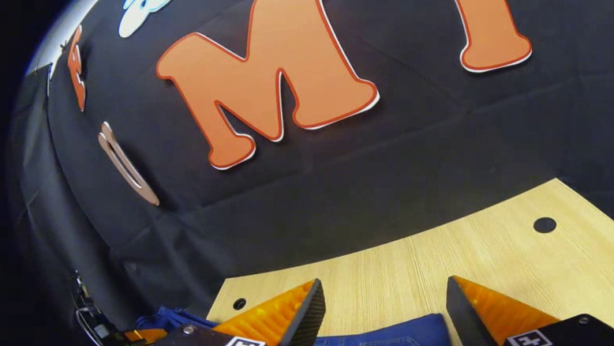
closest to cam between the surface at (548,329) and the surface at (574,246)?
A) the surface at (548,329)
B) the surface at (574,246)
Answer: A
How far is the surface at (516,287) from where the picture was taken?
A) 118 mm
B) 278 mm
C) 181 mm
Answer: B
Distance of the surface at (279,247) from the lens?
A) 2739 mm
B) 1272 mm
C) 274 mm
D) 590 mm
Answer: D
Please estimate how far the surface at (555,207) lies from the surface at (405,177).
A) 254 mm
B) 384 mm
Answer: B
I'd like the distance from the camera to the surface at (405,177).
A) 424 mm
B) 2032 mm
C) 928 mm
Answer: A
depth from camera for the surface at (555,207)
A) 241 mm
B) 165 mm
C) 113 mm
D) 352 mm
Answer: D
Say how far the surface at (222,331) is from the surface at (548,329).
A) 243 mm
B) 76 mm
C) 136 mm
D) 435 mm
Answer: C
